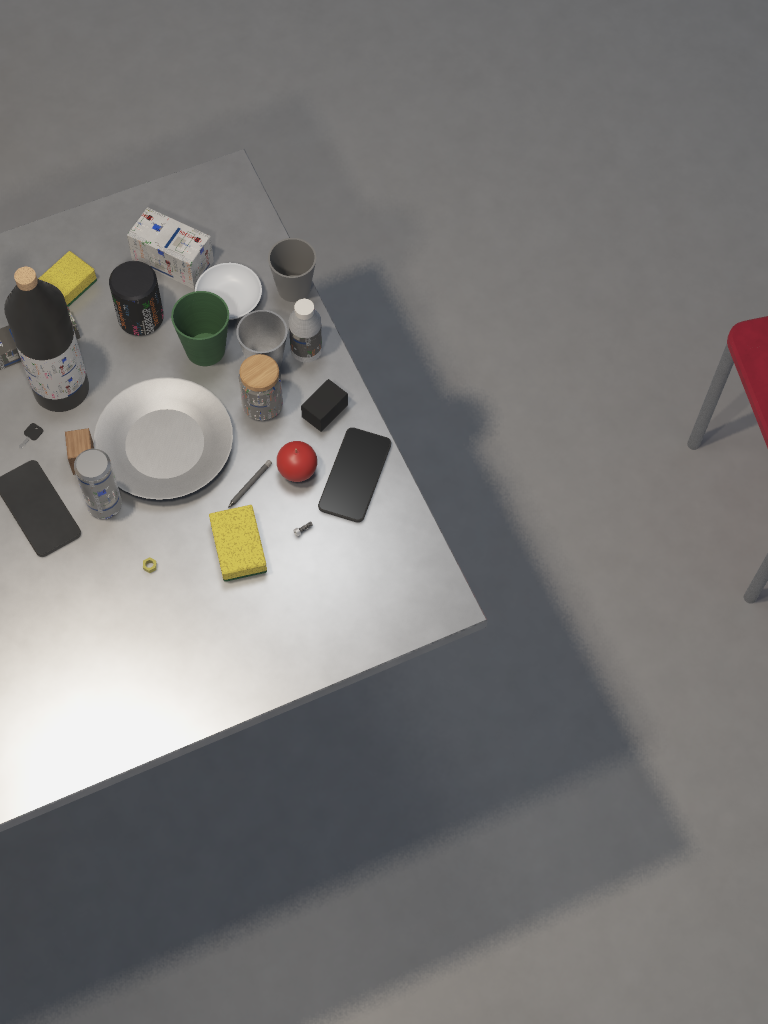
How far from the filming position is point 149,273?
2.492 metres

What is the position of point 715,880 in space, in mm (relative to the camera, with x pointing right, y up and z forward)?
(652, -725, 3153)

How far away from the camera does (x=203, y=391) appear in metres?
2.502

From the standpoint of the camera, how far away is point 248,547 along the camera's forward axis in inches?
93.64

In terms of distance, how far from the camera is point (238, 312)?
101.86 inches

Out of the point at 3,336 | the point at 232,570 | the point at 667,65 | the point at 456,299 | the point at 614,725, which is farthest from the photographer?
the point at 667,65

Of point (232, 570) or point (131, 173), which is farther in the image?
point (131, 173)

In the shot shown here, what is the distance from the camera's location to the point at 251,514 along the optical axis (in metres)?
2.402

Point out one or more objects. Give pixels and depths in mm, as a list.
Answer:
- can (136, 298): 2474 mm
- cup (292, 268): 2610 mm

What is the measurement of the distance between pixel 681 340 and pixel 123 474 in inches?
66.44

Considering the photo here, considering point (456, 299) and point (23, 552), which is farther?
point (456, 299)

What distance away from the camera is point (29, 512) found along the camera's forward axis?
7.946ft

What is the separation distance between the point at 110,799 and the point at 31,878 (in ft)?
0.698

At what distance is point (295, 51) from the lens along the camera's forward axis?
4.050 m

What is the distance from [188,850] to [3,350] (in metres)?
1.147

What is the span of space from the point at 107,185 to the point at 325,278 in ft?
1.933

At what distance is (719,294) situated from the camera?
147.76 inches

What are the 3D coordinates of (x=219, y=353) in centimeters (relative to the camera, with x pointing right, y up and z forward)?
(-25.9, 25.0, 252.7)
